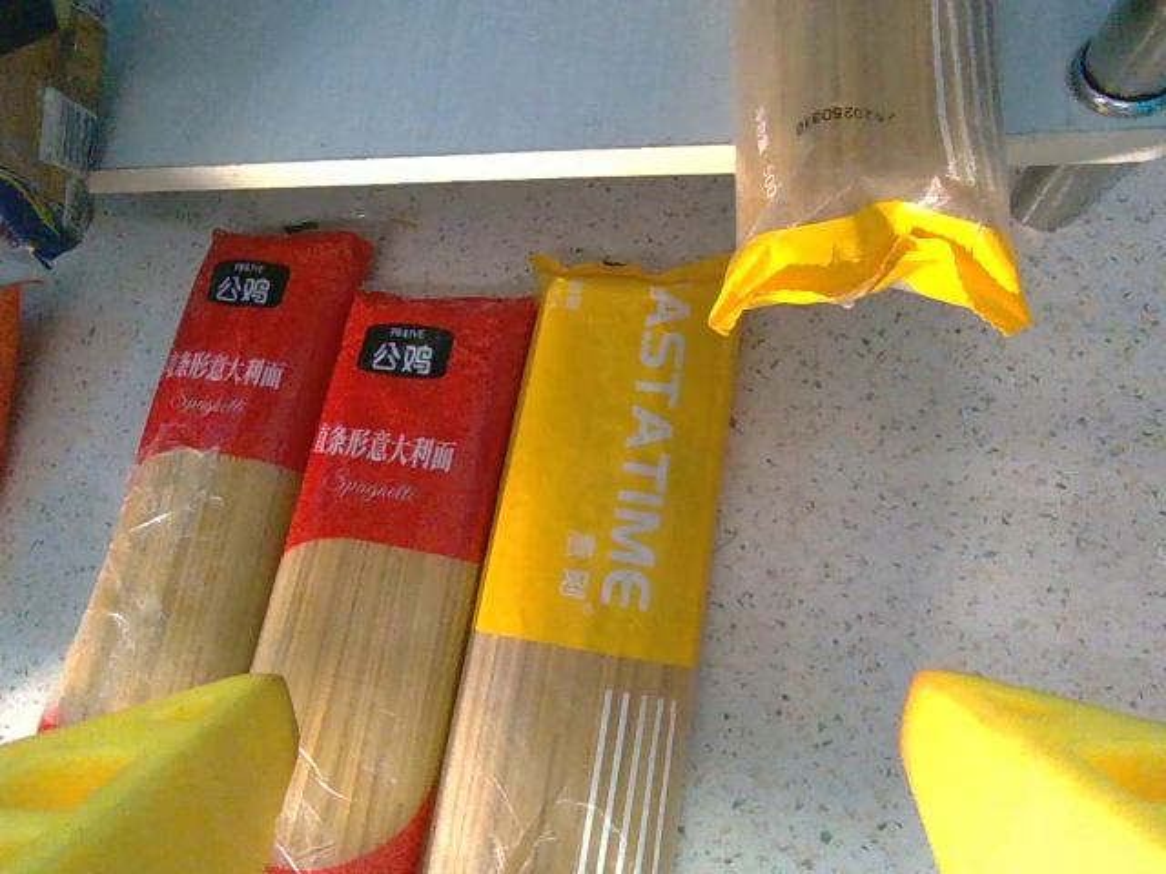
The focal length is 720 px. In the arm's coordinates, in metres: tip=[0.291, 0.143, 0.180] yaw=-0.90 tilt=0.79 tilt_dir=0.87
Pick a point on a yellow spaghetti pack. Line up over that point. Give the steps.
Yellow spaghetti pack: at (569, 741)
Spot straight below the gripper: (685, 687)
Offset right in the picture ≈ -0.036 m
Offset up in the picture ≈ -0.016 m
Picture right, in the arm's axes = (cos(yaw), sin(yaw)) = (cos(-0.90), sin(-0.90)) = (0.622, -0.783)
Picture up, in the arm's axes = (-sin(yaw), cos(yaw)) = (0.783, 0.622)
Move = offset right · picture right + offset up · picture up = -0.036 · (0.622, -0.783) + (-0.016) · (0.783, 0.622) = (-0.035, 0.018) m
Goal = tip + move = (0.291, 0.143) + (-0.035, 0.018) = (0.256, 0.161) m
Distance to move = √((-0.035)² + 0.018²) = 0.039 m
Lined up before the move (within 0.02 m)? 0.039 ≥ 0.02, so no
